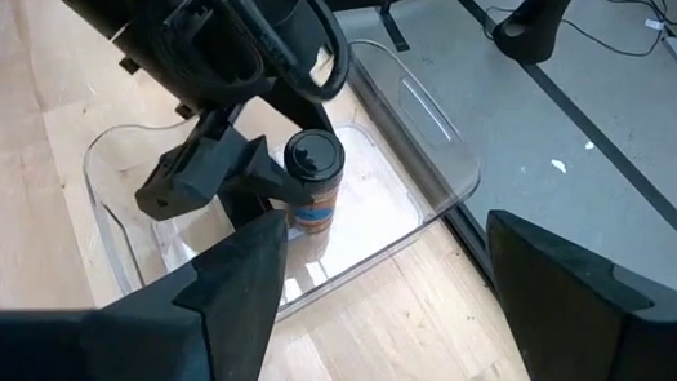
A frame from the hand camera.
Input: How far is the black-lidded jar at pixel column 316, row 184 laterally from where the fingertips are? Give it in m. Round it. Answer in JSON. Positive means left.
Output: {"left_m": 0.03}
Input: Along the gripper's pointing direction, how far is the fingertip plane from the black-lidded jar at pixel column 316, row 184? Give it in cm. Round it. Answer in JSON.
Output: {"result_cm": 17}
